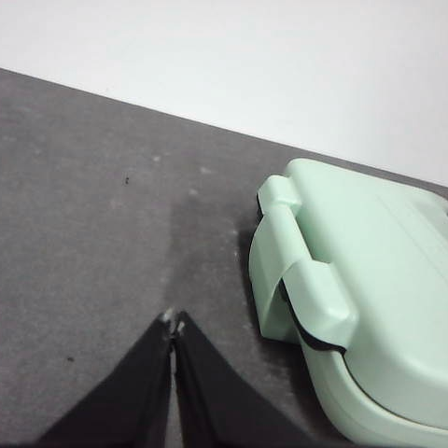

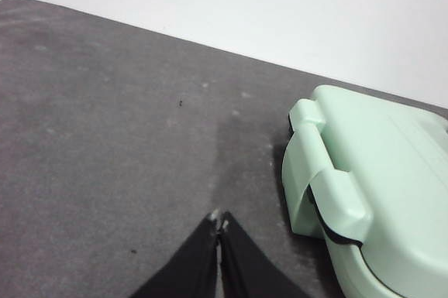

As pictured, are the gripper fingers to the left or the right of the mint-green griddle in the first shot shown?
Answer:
left
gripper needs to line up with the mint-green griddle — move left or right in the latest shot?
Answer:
right
